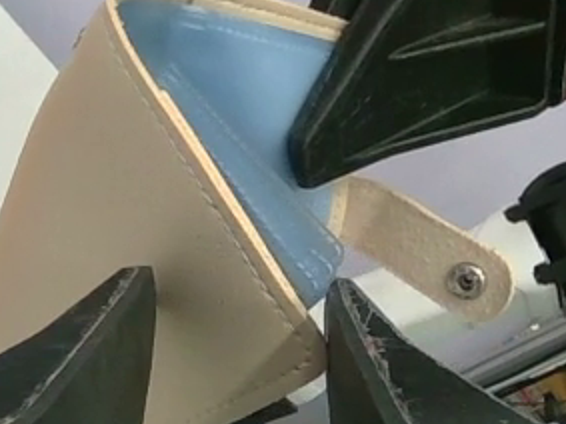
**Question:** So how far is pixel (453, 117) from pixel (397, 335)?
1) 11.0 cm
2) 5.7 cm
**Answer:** 1)

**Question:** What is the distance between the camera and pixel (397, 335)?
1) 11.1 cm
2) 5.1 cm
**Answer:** 1)

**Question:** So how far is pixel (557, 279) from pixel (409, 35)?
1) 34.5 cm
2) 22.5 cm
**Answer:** 1)

